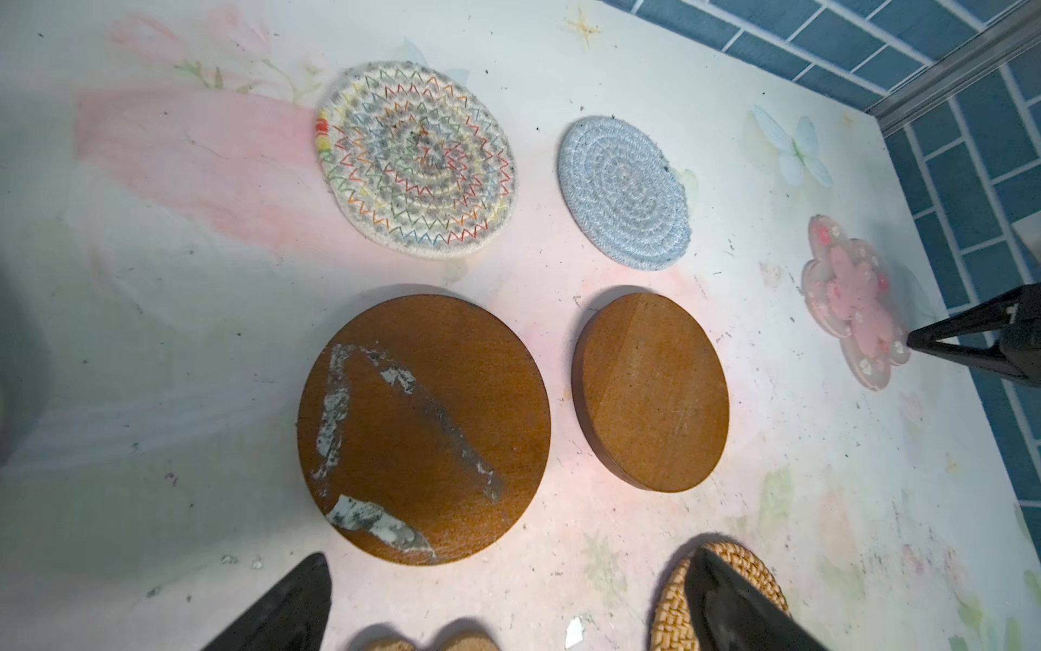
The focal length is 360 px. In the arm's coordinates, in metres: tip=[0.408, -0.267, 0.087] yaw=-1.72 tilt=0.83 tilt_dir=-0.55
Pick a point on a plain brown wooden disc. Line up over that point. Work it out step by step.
Plain brown wooden disc: pixel (424, 403)
Going straight down, the gripper lands at: (441, 528)
Error right in the picture ≈ -0.010 m
Error up in the picture ≈ 0.047 m
Picture right, in the arm's axes = (cos(yaw), sin(yaw)) = (cos(-1.72), sin(-1.72)) = (-0.149, -0.989)
Picture up, in the arm's axes = (-sin(yaw), cos(yaw)) = (0.989, -0.149)
Move = error right × picture right + error up × picture up = -0.010 × (-0.149, -0.989) + 0.047 × (0.989, -0.149) = (0.048, 0.003) m
Goal = tip + move = (0.408, -0.267) + (0.048, 0.003) = (0.456, -0.264) m
Length of the move = √(0.048² + 0.003²) = 0.048 m
Lined up before moving (within 0.02 m)? 0.048 ≥ 0.02, so no
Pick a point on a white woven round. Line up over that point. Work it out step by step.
White woven round: pixel (413, 147)
Going straight down, the gripper lands at: (441, 528)
Error right in the picture ≈ -0.023 m
Error up in the picture ≈ 0.173 m
Picture right, in the arm's axes = (cos(yaw), sin(yaw)) = (cos(-1.72), sin(-1.72)) = (-0.149, -0.989)
Picture up, in the arm's axes = (-sin(yaw), cos(yaw)) = (0.989, -0.149)
Move = error right × picture right + error up × picture up = -0.023 × (-0.149, -0.989) + 0.173 × (0.989, -0.149) = (0.175, -0.003) m
Goal = tip + move = (0.408, -0.267) + (0.175, -0.003) = (0.583, -0.270) m
Length of the move = √(0.175² + (-0.003)²) = 0.175 m
Lined up before moving (within 0.02 m)? 0.175 ≥ 0.02, so no
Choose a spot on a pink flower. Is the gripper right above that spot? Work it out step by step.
Pink flower: pixel (139, 32)
Going straight down, the gripper lands at: (441, 528)
Error right in the picture ≈ -0.138 m
Error up in the picture ≈ 0.190 m
Picture right, in the arm's axes = (cos(yaw), sin(yaw)) = (cos(-1.72), sin(-1.72)) = (-0.149, -0.989)
Picture up, in the arm's axes = (-sin(yaw), cos(yaw)) = (0.989, -0.149)
Move = error right × picture right + error up × picture up = -0.138 × (-0.149, -0.989) + 0.190 × (0.989, -0.149) = (0.208, 0.108) m
Goal = tip + move = (0.408, -0.267) + (0.208, 0.108) = (0.616, -0.159) m
Length of the move = √(0.208² + 0.108²) = 0.234 m
Lined up (within 0.02 m)? 0.234 ≥ 0.02, so no
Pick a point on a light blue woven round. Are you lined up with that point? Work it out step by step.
Light blue woven round: pixel (623, 193)
Going straight down, the gripper lands at: (441, 528)
Error right in the picture ≈ 0.116 m
Error up in the picture ≈ 0.188 m
Picture right, in the arm's axes = (cos(yaw), sin(yaw)) = (cos(-1.72), sin(-1.72)) = (-0.149, -0.989)
Picture up, in the arm's axes = (-sin(yaw), cos(yaw)) = (0.989, -0.149)
Move = error right × picture right + error up × picture up = 0.116 × (-0.149, -0.989) + 0.188 × (0.989, -0.149) = (0.169, -0.143) m
Goal = tip + move = (0.408, -0.267) + (0.169, -0.143) = (0.577, -0.410) m
Length of the move = √(0.169² + (-0.143)²) = 0.221 m
Lined up (within 0.02 m)? 0.221 ≥ 0.02, so no
